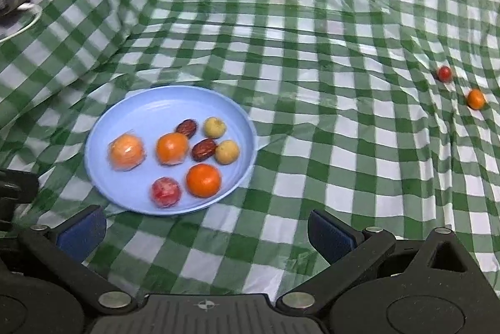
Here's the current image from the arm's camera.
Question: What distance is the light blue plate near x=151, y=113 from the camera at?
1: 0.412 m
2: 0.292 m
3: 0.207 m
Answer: 1

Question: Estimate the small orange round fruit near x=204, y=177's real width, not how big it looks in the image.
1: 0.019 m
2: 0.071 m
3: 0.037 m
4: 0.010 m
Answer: 3

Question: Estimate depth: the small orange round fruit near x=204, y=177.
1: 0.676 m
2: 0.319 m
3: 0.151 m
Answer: 2

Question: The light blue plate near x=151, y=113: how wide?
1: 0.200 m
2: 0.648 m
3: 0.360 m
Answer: 1

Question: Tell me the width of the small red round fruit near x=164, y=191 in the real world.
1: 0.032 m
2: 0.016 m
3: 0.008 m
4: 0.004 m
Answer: 1

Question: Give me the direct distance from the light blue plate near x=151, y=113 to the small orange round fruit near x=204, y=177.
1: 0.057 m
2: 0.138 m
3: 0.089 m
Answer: 2

